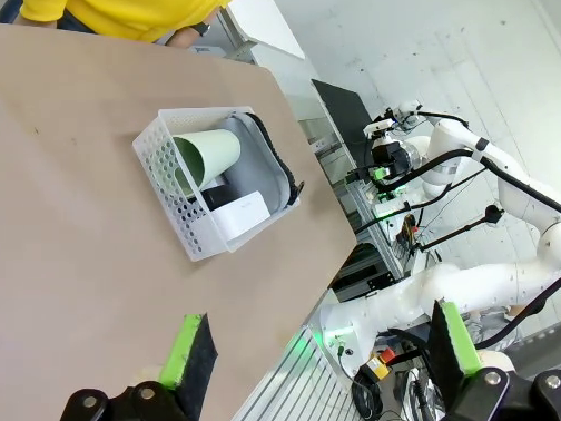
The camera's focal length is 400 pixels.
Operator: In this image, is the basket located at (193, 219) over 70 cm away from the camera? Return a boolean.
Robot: false
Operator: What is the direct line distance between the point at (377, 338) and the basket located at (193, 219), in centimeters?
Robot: 76.6
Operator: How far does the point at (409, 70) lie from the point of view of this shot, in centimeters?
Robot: 271.9
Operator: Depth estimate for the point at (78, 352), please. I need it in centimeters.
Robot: 35.5
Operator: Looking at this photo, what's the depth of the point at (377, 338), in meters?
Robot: 1.089
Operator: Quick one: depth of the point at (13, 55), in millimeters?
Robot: 407
